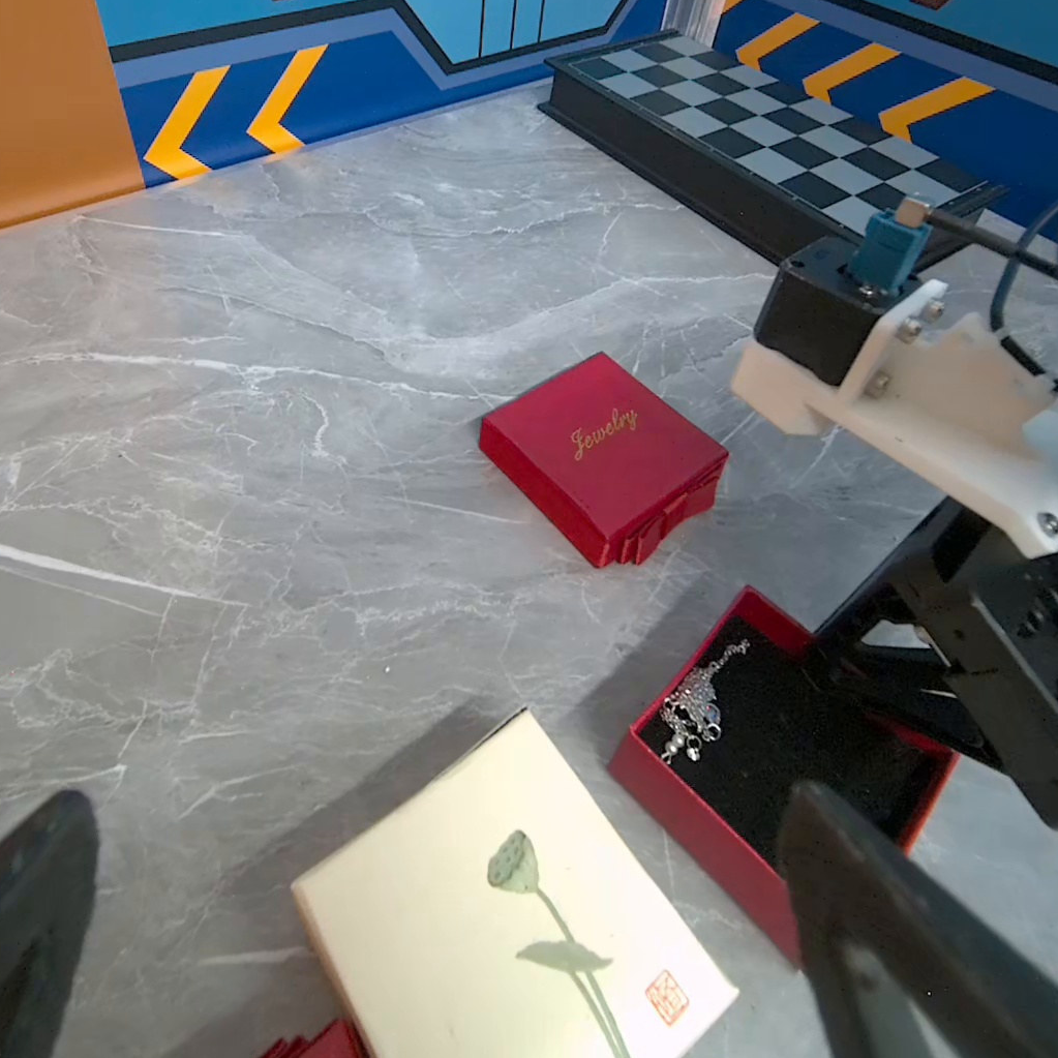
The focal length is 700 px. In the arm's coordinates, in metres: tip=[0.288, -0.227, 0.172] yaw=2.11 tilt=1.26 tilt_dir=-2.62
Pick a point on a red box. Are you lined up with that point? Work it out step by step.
Red box: pixel (620, 470)
Spot straight below the gripper: (413, 988)
Offset right in the picture: about 0.091 m
Offset up in the picture: about 0.182 m
Picture right, in the arm's axes = (cos(yaw), sin(yaw)) = (cos(2.11), sin(2.11)) = (-0.513, 0.858)
Picture up, in the arm's axes = (-sin(yaw), cos(yaw)) = (-0.858, -0.513)
Move = offset right * picture right + offset up * picture up = 0.091 * (-0.513, 0.858) + 0.182 * (-0.858, -0.513) = (-0.203, -0.015) m
Target = tip + move = (0.288, -0.227) + (-0.203, -0.015) = (0.085, -0.242) m
Distance to move = sqrt((-0.203)^2 + (-0.015)^2) = 0.204 m
Lined up (within 0.02 m)? 0.204 >= 0.02, so no
